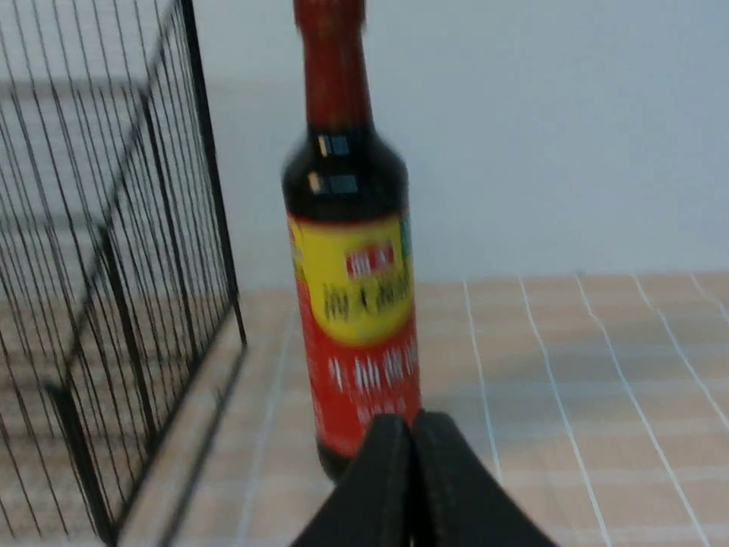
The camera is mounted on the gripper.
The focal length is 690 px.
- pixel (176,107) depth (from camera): 0.515 m.
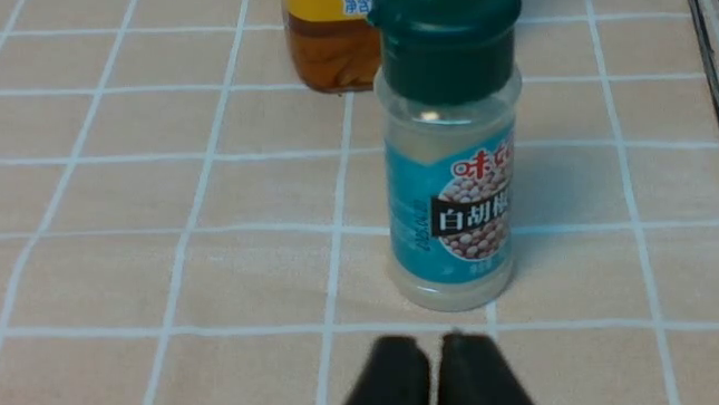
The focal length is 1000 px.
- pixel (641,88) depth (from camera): 0.371 m.
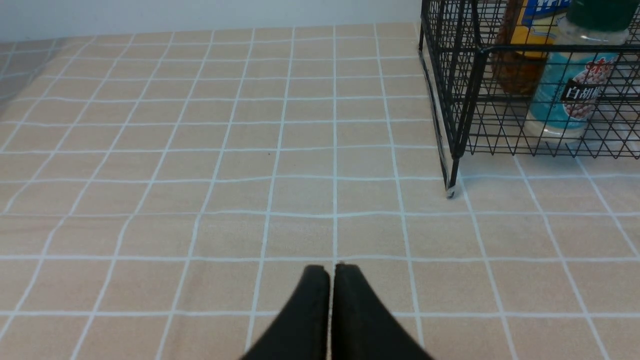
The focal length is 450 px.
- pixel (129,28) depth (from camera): 0.566 m.
